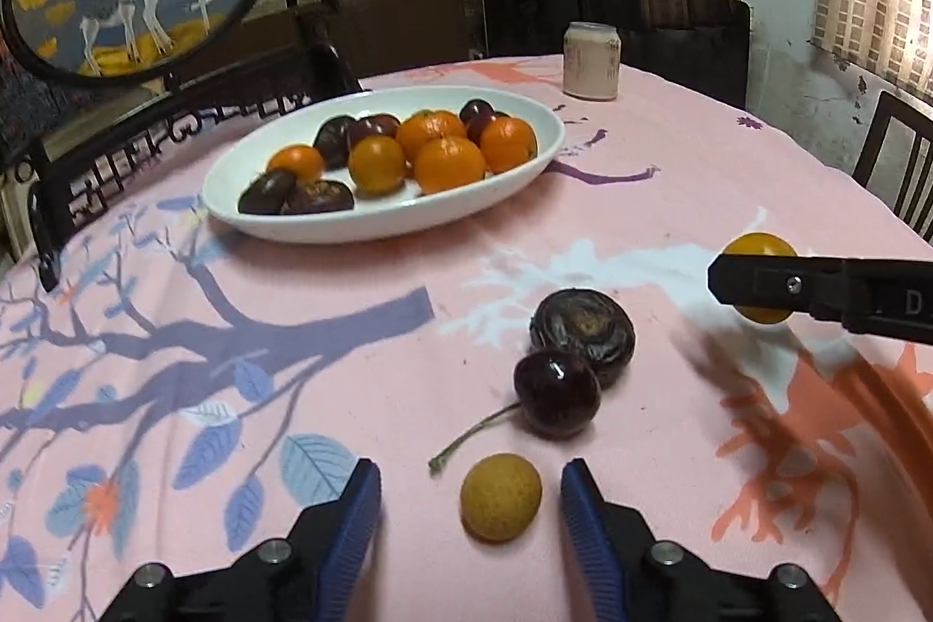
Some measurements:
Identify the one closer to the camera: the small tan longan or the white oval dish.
small tan longan

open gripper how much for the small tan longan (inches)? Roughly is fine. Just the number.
1

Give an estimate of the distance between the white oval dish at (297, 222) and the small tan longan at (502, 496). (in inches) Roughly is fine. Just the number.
6

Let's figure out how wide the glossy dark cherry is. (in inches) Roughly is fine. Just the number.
1

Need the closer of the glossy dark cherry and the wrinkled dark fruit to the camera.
glossy dark cherry

